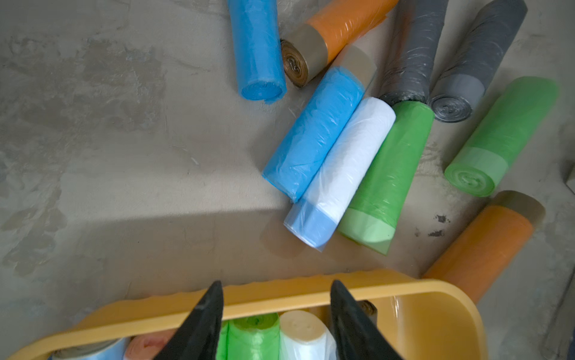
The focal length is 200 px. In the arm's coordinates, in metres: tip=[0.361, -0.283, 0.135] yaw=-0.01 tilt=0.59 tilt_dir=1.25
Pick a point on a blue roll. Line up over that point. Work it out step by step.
Blue roll: at (260, 75)
Going straight down, the gripper lands at: (256, 236)
Gap right in the picture ≈ 0.000 m
Gap up in the picture ≈ 0.136 m
Picture right, in the arm's axes = (cos(yaw), sin(yaw)) = (cos(-0.01), sin(-0.01)) = (1.000, -0.010)
Picture up, in the arm's axes = (-sin(yaw), cos(yaw)) = (0.010, 1.000)
Move = gap right · picture right + gap up · picture up = 0.000 · (1.000, -0.010) + 0.136 · (0.010, 1.000) = (0.001, 0.136) m
Target = tip + move = (0.361, -0.283) + (0.001, 0.136) = (0.362, -0.147) m
Length of the move = √(0.001² + 0.136²) = 0.136 m
Lined up before moving (within 0.02 m)? 0.136 ≥ 0.02, so no
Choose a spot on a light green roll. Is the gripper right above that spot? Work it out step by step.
Light green roll: at (254, 331)
Going straight down, the gripper lands at: (256, 236)
Gap right in the picture ≈ -0.004 m
Gap up in the picture ≈ -0.062 m
Picture right, in the arm's axes = (cos(yaw), sin(yaw)) = (cos(-0.01), sin(-0.01)) = (1.000, -0.010)
Picture up, in the arm's axes = (-sin(yaw), cos(yaw)) = (0.010, 1.000)
Move = gap right · picture right + gap up · picture up = -0.004 · (1.000, -0.010) + (-0.062) · (0.010, 1.000) = (-0.005, -0.062) m
Target = tip + move = (0.361, -0.283) + (-0.005, -0.062) = (0.356, -0.345) m
Length of the move = √((-0.005)² + (-0.062)²) = 0.062 m
Lined up (within 0.02 m)? 0.062 ≥ 0.02, so no
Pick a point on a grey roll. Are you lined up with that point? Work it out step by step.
Grey roll: at (464, 81)
Going straight down, the gripper lands at: (256, 236)
Gap right in the picture ≈ 0.219 m
Gap up in the picture ≈ 0.152 m
Picture right, in the arm's axes = (cos(yaw), sin(yaw)) = (cos(-0.01), sin(-0.01)) = (1.000, -0.010)
Picture up, in the arm's axes = (-sin(yaw), cos(yaw)) = (0.010, 1.000)
Move = gap right · picture right + gap up · picture up = 0.219 · (1.000, -0.010) + 0.152 · (0.010, 1.000) = (0.221, 0.150) m
Target = tip + move = (0.361, -0.283) + (0.221, 0.150) = (0.582, -0.133) m
Length of the move = √(0.221² + 0.150²) = 0.267 m
Lined up (within 0.02 m)? 0.267 ≥ 0.02, so no
